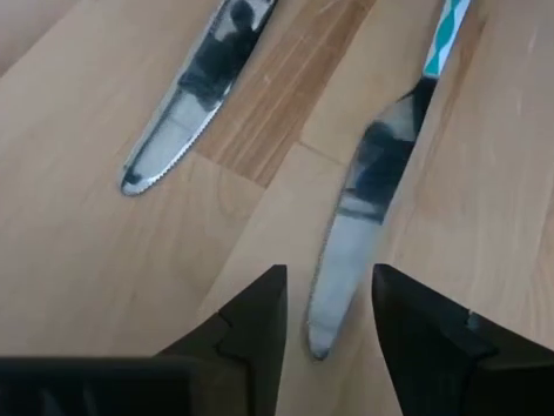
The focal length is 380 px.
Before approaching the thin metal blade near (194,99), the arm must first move 0.044 m to the left and 0.046 m up.
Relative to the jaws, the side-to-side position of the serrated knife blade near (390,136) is 0.025 m to the right.
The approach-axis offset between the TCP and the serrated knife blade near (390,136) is 0.041 m.
